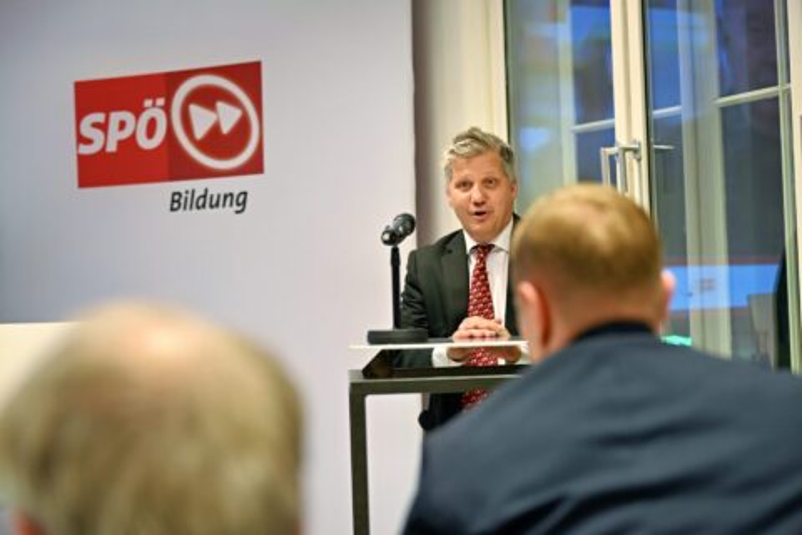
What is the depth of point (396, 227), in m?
3.24
